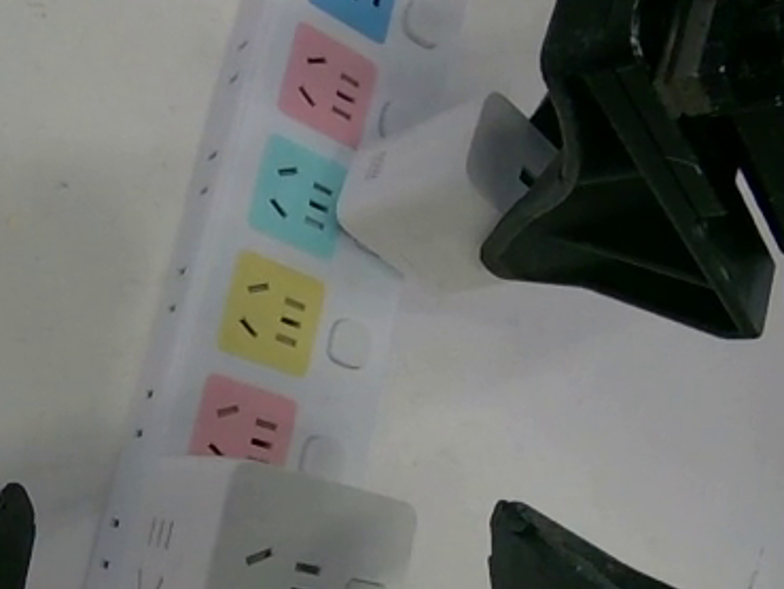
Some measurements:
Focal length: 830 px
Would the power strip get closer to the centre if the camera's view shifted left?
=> yes
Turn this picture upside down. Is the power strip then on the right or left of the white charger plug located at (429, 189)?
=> right
